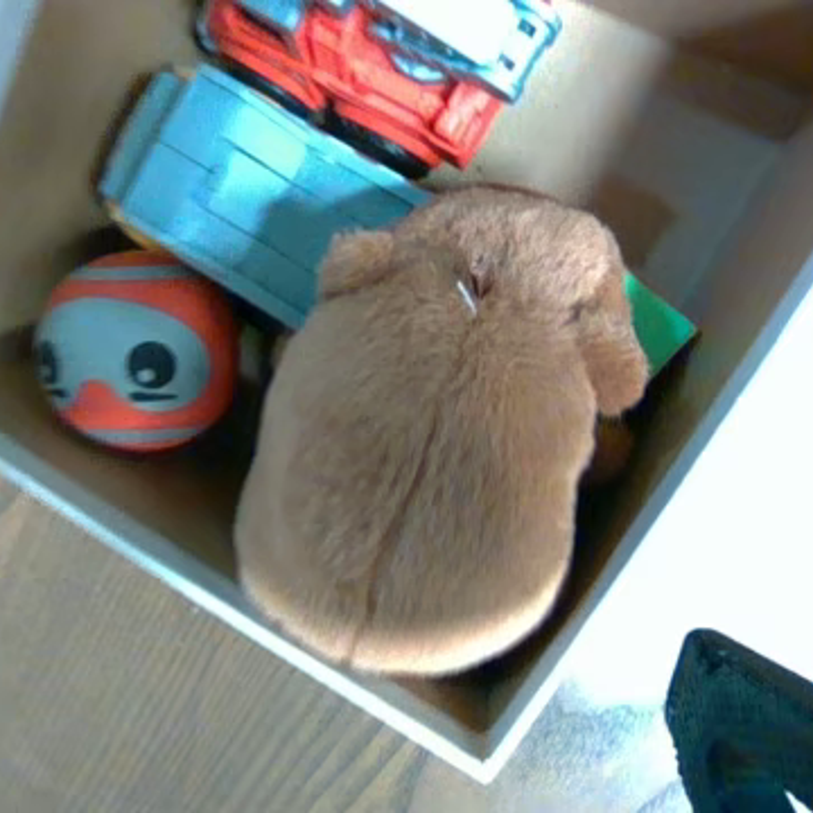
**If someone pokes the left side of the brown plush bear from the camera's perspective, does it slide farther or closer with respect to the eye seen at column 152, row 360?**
farther

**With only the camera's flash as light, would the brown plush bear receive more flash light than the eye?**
yes

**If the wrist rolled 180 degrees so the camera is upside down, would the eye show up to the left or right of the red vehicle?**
right

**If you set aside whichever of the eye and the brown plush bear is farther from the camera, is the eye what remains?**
no

